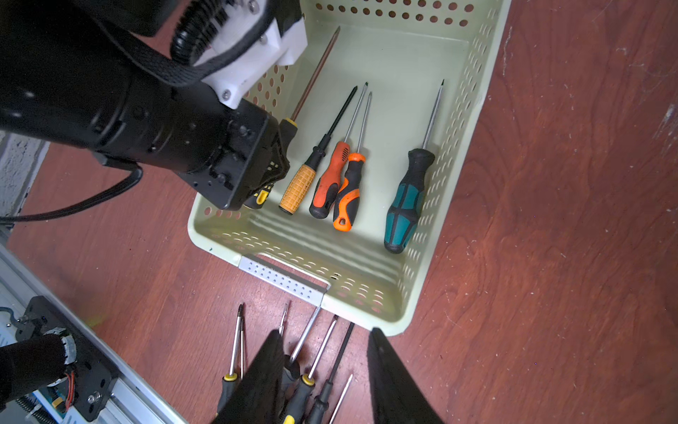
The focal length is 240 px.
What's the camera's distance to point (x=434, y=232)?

175 millimetres

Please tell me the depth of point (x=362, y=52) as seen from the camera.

289 millimetres

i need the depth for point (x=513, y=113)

246 millimetres

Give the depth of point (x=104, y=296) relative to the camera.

356 millimetres

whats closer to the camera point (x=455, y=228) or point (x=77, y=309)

point (x=455, y=228)

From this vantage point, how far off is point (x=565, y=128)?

234 millimetres

